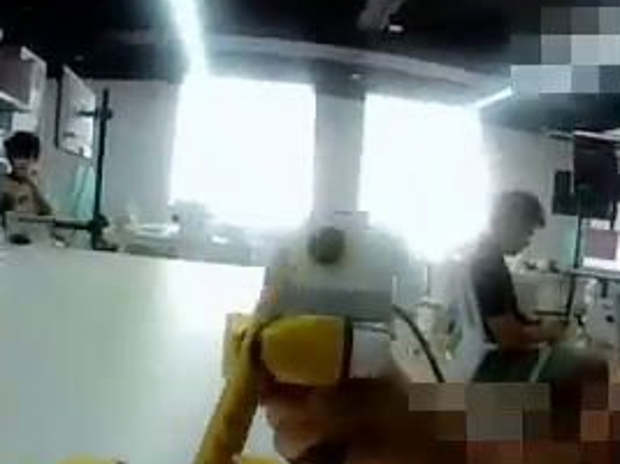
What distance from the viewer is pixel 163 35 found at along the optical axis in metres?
4.299

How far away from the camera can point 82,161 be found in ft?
6.836

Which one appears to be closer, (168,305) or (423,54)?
(168,305)

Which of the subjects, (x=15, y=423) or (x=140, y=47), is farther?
(x=140, y=47)

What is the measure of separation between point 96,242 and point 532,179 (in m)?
4.547

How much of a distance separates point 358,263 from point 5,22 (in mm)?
4580

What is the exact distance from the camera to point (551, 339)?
1.874 meters

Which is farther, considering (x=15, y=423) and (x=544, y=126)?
(x=544, y=126)

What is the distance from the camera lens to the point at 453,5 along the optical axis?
364.7 cm

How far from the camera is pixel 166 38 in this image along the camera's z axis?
14.149 feet

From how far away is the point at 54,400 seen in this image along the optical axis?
1.398 feet

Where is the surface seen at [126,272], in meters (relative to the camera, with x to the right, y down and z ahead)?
(-0.541, 0.122, 1.384)

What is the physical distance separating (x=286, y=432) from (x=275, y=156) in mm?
4736

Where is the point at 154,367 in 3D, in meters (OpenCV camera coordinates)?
(-0.193, 0.174, 0.587)

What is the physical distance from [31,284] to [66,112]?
43.64 inches

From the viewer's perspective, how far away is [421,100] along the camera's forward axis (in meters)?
5.061

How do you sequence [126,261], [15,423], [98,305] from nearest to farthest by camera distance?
[15,423], [98,305], [126,261]

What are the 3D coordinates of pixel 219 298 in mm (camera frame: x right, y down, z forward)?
(-216, 160, 1164)

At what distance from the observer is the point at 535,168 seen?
16.509ft

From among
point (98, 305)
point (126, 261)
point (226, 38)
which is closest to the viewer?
point (98, 305)

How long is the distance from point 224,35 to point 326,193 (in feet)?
6.020

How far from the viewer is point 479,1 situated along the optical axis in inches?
136.95

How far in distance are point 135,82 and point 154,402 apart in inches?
197.00
